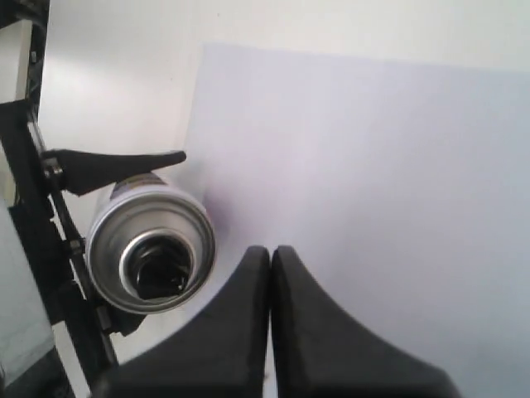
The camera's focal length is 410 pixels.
width across the can at (151, 236):
7.0 cm
the paper at (387, 169) depth from viewpoint:
19.0 cm
d(the paper at (387, 169), the can at (151, 236)):
12.3 cm
